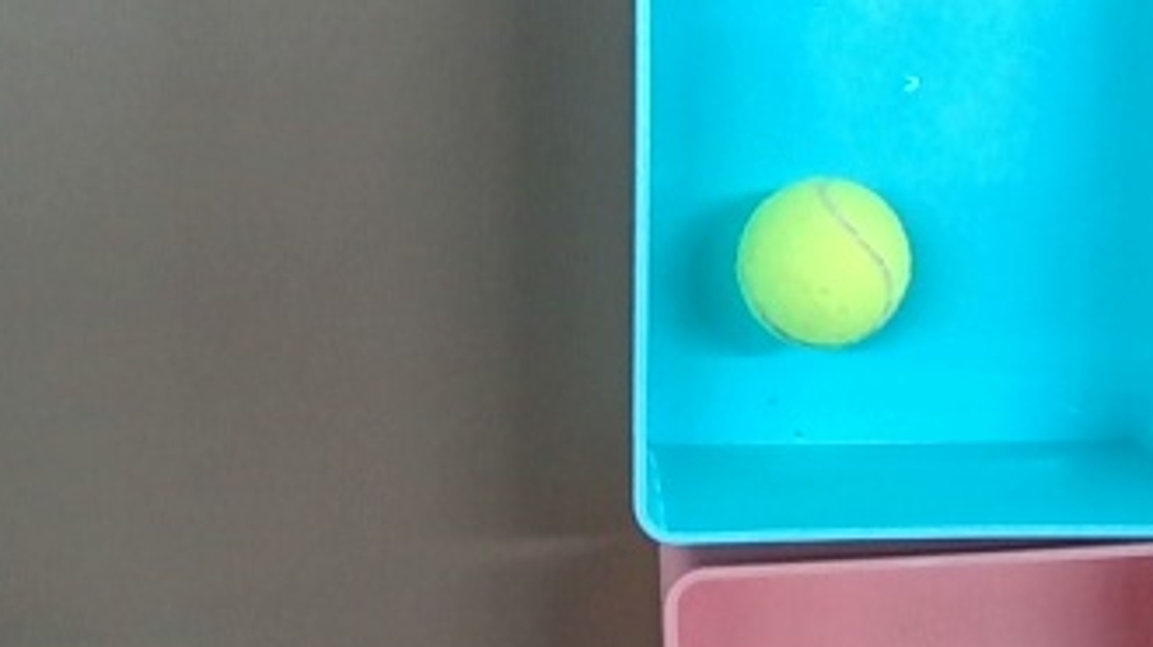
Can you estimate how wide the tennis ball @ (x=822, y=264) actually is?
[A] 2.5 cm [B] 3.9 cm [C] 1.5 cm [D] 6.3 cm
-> [D] 6.3 cm
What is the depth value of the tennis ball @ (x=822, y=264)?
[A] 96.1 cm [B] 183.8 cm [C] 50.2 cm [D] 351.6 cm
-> [C] 50.2 cm
